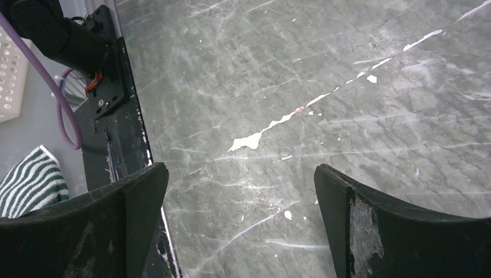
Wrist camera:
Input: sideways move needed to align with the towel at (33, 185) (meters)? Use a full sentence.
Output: For the fingers to line up with the towel, the hand should shift 0.304 m left.
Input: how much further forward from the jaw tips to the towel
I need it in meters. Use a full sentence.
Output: Ignoring sideways offset, the towel is ahead of the fingertips along the approach axis by 0.093 m.
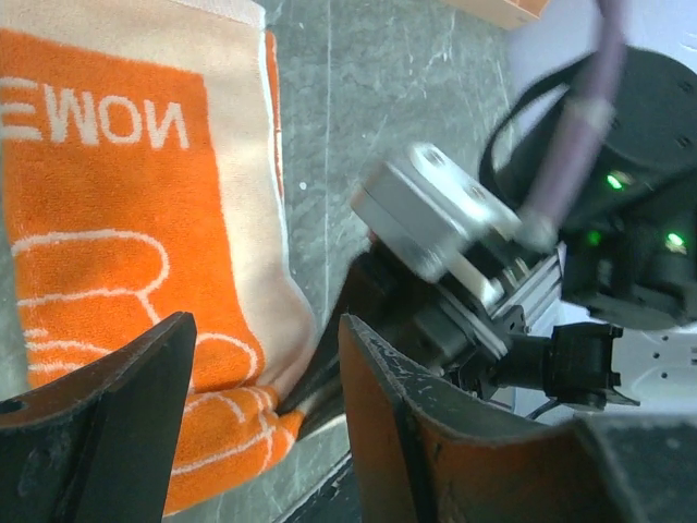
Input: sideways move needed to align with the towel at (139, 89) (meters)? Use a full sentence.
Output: For the fingers to line up with the towel, the hand should shift 0.074 m left.
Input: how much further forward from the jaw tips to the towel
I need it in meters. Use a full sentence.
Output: Ignoring sideways offset, the towel is ahead of the fingertips along the approach axis by 0.154 m.
